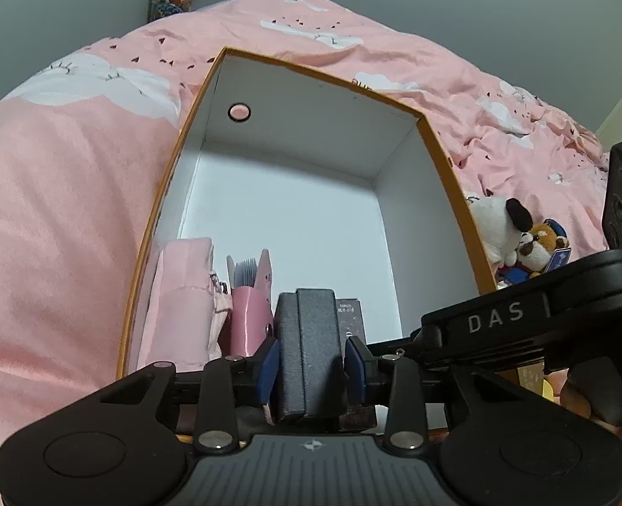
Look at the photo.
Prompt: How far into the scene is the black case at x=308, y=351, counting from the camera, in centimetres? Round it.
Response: Approximately 15 centimetres.

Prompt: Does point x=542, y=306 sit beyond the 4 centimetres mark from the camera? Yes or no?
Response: yes

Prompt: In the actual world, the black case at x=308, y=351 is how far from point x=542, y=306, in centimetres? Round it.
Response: Just about 10 centimetres.

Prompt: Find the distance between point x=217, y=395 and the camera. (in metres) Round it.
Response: That's 0.08 metres.

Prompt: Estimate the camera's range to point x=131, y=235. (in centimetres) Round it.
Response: Looks like 18 centimetres.

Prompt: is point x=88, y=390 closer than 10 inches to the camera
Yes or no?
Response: yes

